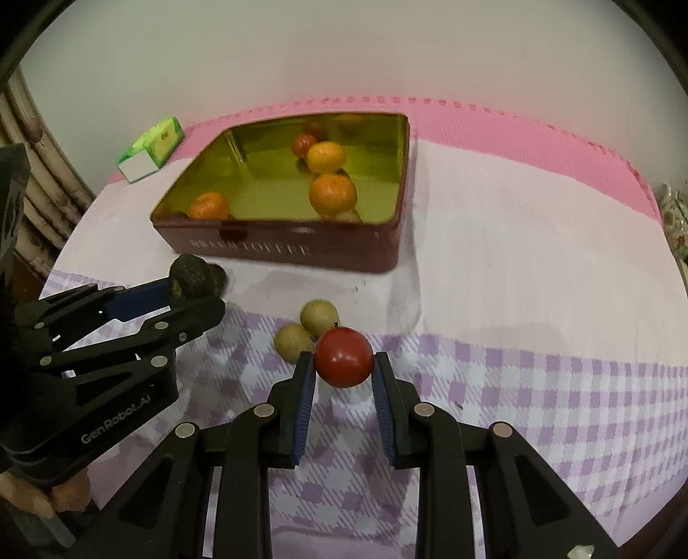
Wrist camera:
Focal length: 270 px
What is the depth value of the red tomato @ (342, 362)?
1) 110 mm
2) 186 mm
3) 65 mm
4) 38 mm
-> 1)
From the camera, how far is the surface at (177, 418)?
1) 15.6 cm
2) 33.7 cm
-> 1)
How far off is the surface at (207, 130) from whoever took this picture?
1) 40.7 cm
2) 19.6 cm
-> 1)
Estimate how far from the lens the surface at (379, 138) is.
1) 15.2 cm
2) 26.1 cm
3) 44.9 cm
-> 2)
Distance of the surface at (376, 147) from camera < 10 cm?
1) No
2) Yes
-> 1)
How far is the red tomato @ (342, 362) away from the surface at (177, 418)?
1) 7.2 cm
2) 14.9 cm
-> 2)
